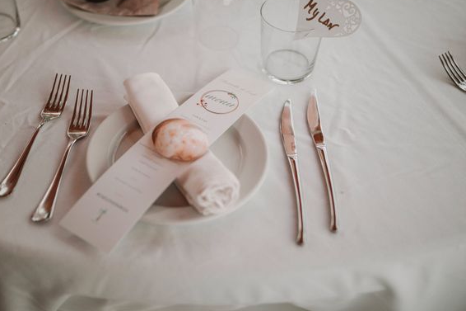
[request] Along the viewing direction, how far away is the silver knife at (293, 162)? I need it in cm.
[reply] 68.3 cm
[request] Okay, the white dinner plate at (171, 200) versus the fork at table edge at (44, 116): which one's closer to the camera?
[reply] the white dinner plate
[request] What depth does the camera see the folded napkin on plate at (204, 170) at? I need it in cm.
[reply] 61.4 cm
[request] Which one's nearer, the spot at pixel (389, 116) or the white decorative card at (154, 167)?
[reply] the white decorative card at (154, 167)
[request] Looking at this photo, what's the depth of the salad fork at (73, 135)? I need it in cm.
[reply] 70.7 cm
